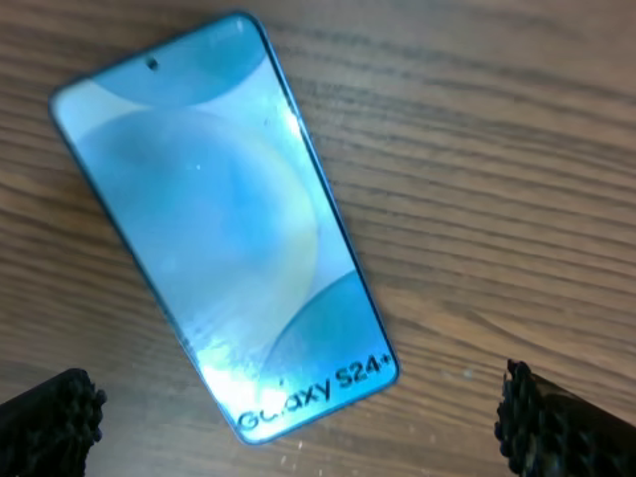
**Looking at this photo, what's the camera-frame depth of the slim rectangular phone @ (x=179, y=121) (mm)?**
approximately 144 mm

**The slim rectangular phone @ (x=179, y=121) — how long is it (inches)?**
approximately 6.1 in

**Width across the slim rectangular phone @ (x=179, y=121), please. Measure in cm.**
approximately 7.4 cm

